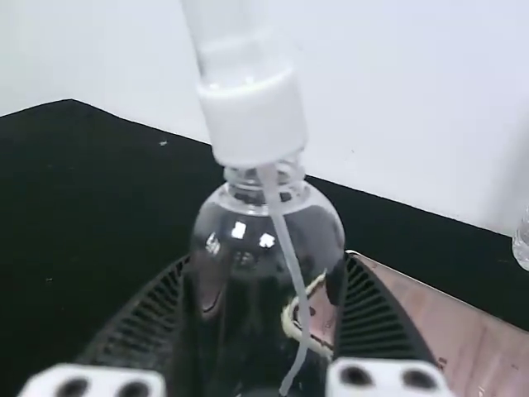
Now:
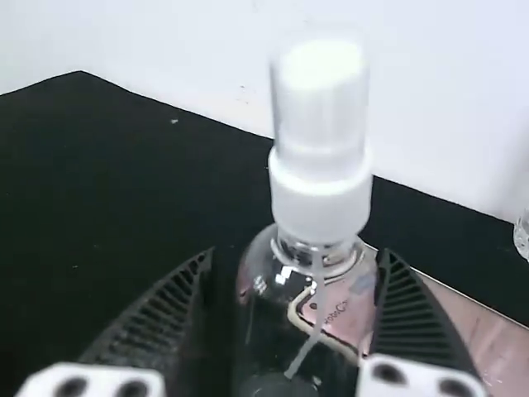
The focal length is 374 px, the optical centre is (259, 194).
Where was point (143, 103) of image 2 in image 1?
[132, 128]
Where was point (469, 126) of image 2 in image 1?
[459, 140]
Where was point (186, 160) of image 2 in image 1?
[174, 179]
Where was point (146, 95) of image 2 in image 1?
[136, 121]
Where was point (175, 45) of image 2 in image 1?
[165, 70]
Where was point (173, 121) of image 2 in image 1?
[162, 144]
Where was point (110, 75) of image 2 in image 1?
[100, 103]
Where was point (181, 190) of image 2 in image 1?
[168, 208]
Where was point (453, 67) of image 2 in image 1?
[439, 82]
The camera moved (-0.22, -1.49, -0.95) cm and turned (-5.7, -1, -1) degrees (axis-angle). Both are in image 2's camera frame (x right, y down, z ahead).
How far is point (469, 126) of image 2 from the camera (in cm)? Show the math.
Same point in image 1: (459, 140)
Lens distortion: small
Without the rotation = (459, 140) rotated by (5.7, 1, 1) degrees = (473, 104)
Disparity in y = 104 - 126 = -22 px
Pixels from centre = 104 - 194 = -90 px
Depth = (focal length * move down - pixels from centre * move ahead) / disparity = (374 * (-1.49) - (-90) * (-0.95)) / (-22) = (-557.26 - 85.5) / (-22) = -642.76 / (-22) = 29.2 cm
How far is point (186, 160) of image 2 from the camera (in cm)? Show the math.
Same point in image 1: (174, 179)
Lens distortion: small
Without the rotation = (174, 179) rotated by (5.7, 1, 1) degrees = (181, 140)
Disparity in y = 140 - 160 = -20 px
Pixels from centre = 140 - 194 = -54 px
Depth = (focal length * move down - pixels from centre * move ahead) / disparity = (374 * (-1.49) - (-54) * (-0.95)) / (-20) = (-557.26 - 51.3) / (-20) = -608.56 / (-20) = 30.4 cm
